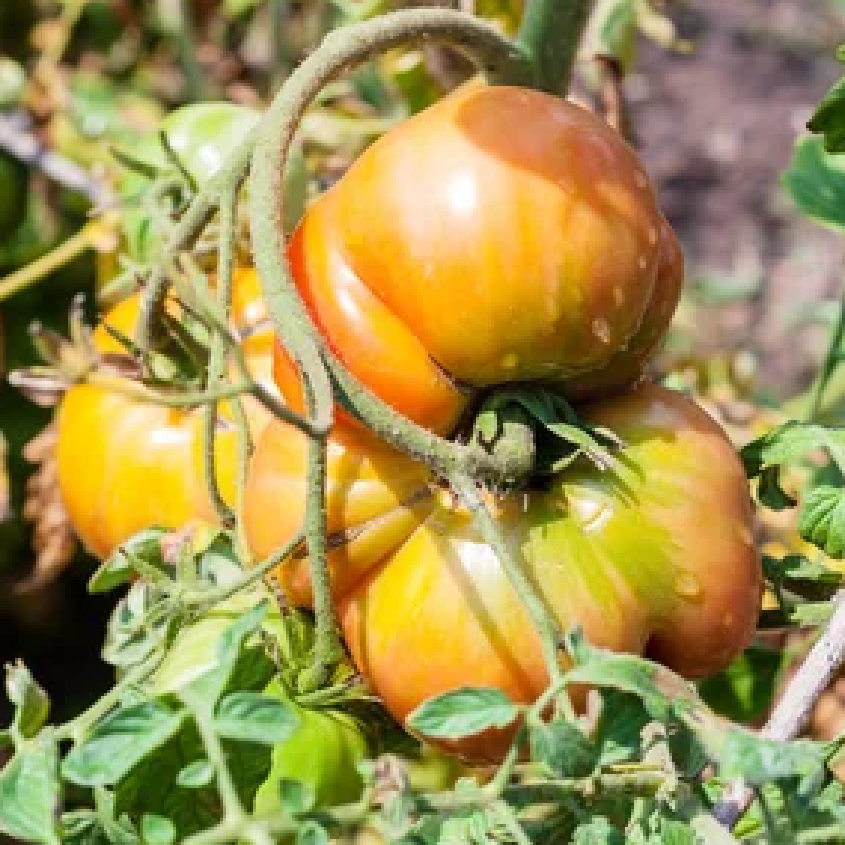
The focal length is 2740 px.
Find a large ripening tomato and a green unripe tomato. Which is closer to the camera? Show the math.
Large ripening tomato: pixel (560, 534), depth ≈ 56.8 cm
Green unripe tomato: pixel (218, 144), depth ≈ 68.0 cm
Compare the depths: 56.8 < 68.0
Closer: large ripening tomato
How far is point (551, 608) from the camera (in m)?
0.559
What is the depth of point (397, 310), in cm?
56.6
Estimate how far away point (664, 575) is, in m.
0.569
